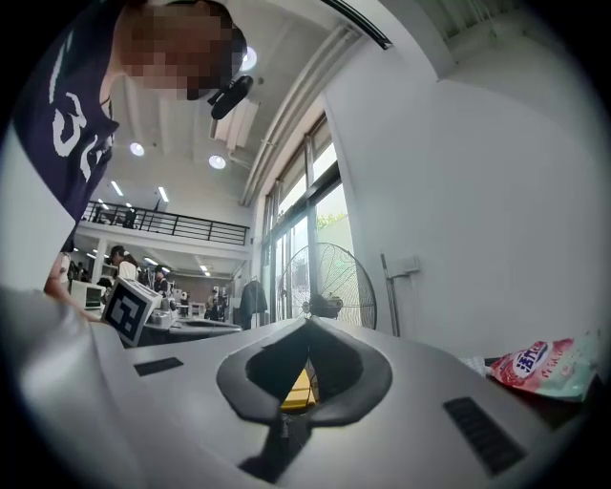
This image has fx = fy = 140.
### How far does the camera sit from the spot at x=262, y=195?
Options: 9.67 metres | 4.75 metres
4.75 metres

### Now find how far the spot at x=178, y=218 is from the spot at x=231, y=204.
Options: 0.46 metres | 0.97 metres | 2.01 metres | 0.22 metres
2.01 metres

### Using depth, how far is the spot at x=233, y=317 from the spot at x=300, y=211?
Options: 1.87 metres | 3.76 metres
3.76 metres

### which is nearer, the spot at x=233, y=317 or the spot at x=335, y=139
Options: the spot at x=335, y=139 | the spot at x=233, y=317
the spot at x=335, y=139

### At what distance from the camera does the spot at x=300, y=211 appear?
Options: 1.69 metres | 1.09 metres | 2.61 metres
2.61 metres

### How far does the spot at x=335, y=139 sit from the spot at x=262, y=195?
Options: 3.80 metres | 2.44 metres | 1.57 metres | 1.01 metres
3.80 metres

